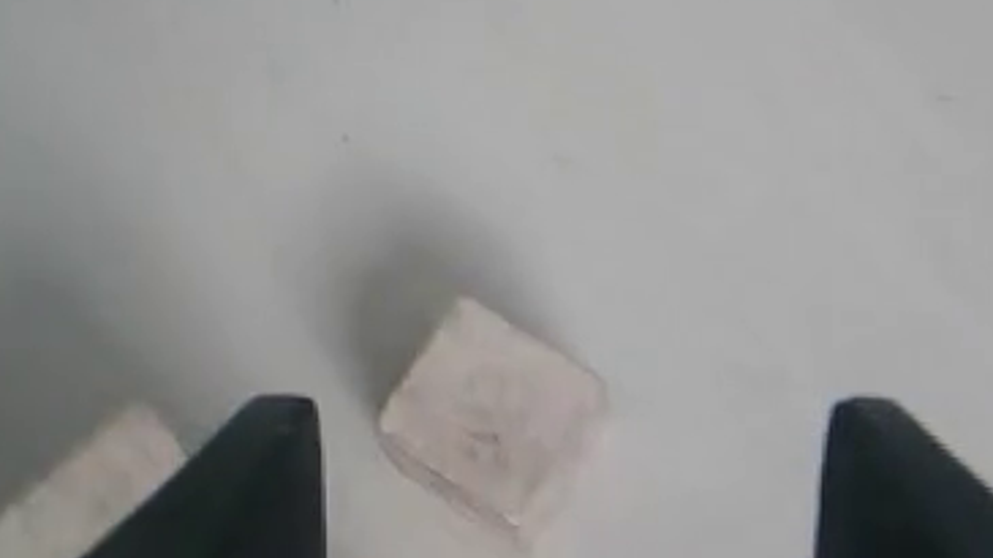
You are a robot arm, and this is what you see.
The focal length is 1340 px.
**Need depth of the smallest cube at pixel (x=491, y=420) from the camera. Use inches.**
12 inches

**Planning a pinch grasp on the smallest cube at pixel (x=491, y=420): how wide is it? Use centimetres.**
4 centimetres

